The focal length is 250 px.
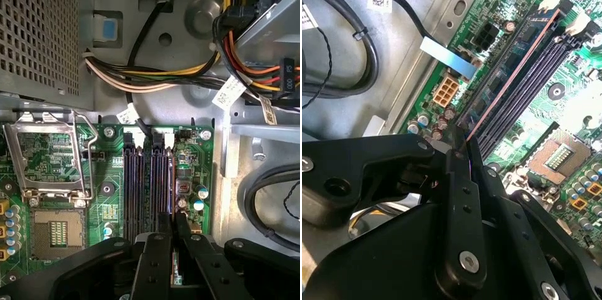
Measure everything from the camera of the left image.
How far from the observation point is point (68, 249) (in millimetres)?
194

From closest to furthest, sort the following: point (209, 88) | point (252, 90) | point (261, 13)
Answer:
point (261, 13) < point (252, 90) < point (209, 88)

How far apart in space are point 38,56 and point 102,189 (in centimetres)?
11.5

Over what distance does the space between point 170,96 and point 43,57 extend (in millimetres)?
108

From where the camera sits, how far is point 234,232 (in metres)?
0.209

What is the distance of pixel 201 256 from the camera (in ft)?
0.315

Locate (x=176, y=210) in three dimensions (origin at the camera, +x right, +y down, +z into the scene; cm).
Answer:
(2.0, 4.5, 18.5)

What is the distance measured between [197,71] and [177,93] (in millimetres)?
23

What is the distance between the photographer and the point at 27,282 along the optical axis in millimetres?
79

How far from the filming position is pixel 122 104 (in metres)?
0.192

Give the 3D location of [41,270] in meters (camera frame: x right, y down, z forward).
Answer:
(-0.038, 0.042, 0.086)

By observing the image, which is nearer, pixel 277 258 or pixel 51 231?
pixel 277 258

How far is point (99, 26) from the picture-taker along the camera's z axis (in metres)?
0.185

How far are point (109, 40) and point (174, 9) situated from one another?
54 mm

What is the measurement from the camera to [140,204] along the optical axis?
0.186 meters

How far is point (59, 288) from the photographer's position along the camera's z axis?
7.9 cm

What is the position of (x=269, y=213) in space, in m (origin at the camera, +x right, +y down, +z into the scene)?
(0.103, 0.055, 0.209)

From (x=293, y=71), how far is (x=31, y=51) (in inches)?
6.04

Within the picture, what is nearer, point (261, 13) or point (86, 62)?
point (261, 13)

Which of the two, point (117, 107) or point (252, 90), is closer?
point (252, 90)

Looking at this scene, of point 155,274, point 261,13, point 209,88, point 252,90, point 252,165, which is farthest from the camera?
point 252,165

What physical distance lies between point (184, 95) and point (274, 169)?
0.309 feet

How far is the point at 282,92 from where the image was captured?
0.515 feet
